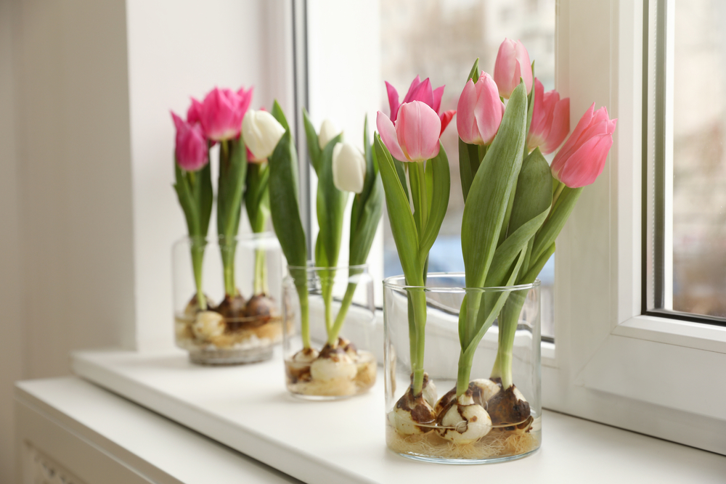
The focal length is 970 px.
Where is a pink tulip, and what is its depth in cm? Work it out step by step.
Position in the image: (585, 149)
Opposite edges: (566, 185), (607, 109)
Span in the image = √((607 - 566)² + (185 - 109)²) = 86 px
True span ≈ 6.8 cm
Distance = focal length × true span / span in the image = 970 × 6.8 / 86 = 76.7 cm
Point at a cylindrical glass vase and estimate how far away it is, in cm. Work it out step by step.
Position in the image: (459, 376)
Opposite edges: (447, 273), (475, 462)
Span in the image = √((475 - 447)² + (462 - 273)²) = 191 px
True span ≈ 15.9 cm
Distance = focal length × true span / span in the image = 970 × 15.9 / 191 = 80.7 cm
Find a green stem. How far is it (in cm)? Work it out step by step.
Position in the image: (418, 337)
Opposite edges: (417, 395), (419, 289)
Span in the image = √((419 - 417)² + (395 - 289)²) = 106 px
True span ≈ 9.1 cm
Distance = focal length × true span / span in the image = 970 × 9.1 / 106 = 83.3 cm
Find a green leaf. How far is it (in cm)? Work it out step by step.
Position in the image: (493, 190)
Opposite edges: (467, 286), (522, 84)
Span in the image = √((522 - 467)² + (286 - 84)²) = 209 px
True span ≈ 16.6 cm
Distance = focal length × true span / span in the image = 970 × 16.6 / 209 = 77.0 cm
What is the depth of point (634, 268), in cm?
87.0
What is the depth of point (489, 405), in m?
0.786
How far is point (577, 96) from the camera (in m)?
0.885
